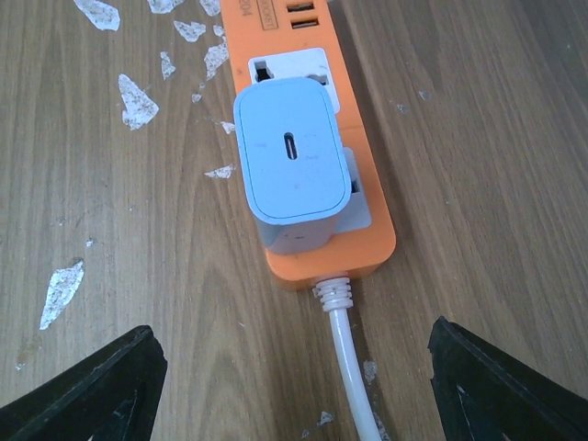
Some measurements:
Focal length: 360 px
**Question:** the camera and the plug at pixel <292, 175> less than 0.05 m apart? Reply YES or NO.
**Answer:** NO.

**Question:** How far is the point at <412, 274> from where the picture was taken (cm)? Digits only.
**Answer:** 16.0

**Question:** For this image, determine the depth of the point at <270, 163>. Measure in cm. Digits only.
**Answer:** 9.5

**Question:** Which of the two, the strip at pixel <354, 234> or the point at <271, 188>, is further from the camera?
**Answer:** strip at pixel <354, 234>

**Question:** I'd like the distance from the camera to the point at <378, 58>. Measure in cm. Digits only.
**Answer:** 19.4

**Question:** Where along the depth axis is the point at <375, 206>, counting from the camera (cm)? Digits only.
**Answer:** 13.6

